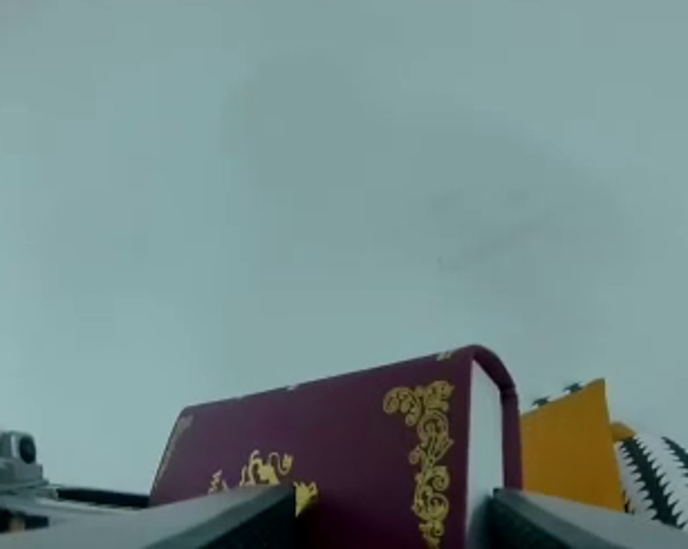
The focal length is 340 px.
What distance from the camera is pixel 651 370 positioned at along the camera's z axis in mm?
501

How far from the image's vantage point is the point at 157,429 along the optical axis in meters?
0.680

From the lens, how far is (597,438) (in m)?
0.355

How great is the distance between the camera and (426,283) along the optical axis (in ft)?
1.859

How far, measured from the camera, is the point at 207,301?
0.636m

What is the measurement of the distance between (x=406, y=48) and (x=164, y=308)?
2.168 ft

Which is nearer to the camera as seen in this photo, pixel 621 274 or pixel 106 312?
pixel 621 274

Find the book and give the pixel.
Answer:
[355, 456]

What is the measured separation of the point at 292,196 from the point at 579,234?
0.514m

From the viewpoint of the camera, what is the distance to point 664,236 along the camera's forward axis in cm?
49.0

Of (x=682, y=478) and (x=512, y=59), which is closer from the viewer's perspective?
(x=682, y=478)

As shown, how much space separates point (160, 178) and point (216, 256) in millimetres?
195

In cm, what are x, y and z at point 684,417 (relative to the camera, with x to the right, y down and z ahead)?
(76.8, 30.4, 48.9)

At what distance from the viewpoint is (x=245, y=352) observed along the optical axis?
631mm

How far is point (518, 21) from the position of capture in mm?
507

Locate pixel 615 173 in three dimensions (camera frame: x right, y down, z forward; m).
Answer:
(0.489, -0.205, 0.502)

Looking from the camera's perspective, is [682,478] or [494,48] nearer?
[682,478]

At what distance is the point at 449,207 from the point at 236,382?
0.515m
